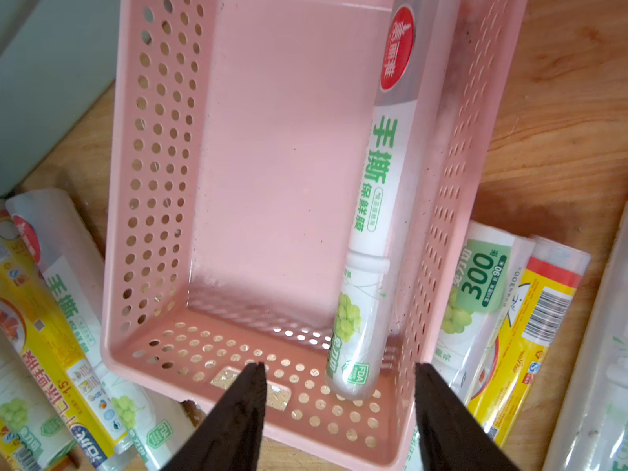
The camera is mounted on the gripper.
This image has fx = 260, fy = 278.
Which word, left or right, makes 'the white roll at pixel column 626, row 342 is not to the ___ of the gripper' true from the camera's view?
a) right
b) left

b)

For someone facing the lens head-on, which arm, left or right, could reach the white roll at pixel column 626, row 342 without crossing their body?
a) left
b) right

a)

